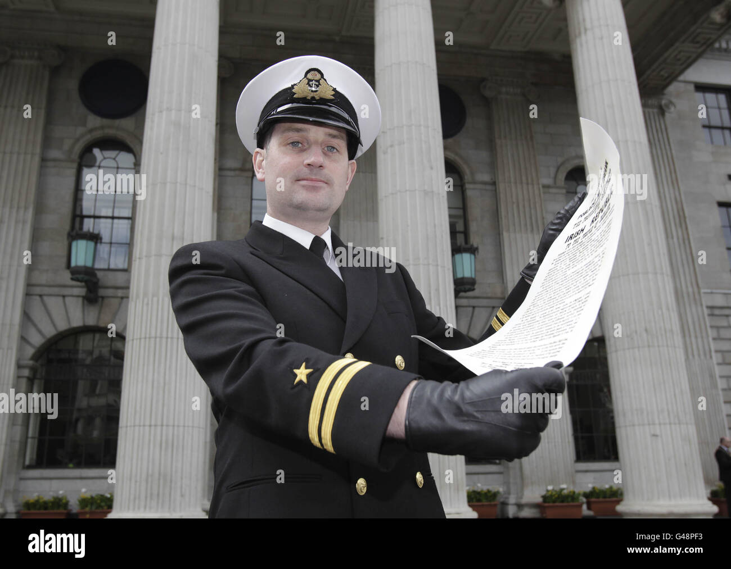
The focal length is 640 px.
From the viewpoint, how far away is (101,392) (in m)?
16.2

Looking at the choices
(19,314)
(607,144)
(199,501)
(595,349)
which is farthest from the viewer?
(595,349)

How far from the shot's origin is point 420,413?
130cm

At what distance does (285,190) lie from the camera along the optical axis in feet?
7.44

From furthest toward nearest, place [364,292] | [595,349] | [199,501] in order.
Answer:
[595,349] → [199,501] → [364,292]

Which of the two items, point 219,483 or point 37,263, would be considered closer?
point 219,483

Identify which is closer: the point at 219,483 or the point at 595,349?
the point at 219,483

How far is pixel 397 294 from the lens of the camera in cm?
252

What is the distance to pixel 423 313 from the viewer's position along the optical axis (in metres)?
2.68

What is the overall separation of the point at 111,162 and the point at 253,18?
18.5ft

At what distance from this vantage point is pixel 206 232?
11.1 metres

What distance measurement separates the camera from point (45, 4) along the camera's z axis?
56.3 feet

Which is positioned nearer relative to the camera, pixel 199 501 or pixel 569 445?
pixel 199 501

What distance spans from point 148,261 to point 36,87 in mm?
10014

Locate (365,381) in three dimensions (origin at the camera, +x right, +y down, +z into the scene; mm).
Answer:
(1, 214, 1427)

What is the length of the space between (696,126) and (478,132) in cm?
738

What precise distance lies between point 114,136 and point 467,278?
1050cm

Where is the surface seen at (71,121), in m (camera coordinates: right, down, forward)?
(-8.09, -4.48, 17.69)

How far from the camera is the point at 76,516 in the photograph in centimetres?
1427

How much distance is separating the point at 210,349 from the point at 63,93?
1868 centimetres

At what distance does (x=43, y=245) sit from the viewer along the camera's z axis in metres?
16.8

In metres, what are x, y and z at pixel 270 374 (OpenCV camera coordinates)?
(-0.22, 0.21, 1.52)

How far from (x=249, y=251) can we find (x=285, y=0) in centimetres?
1711
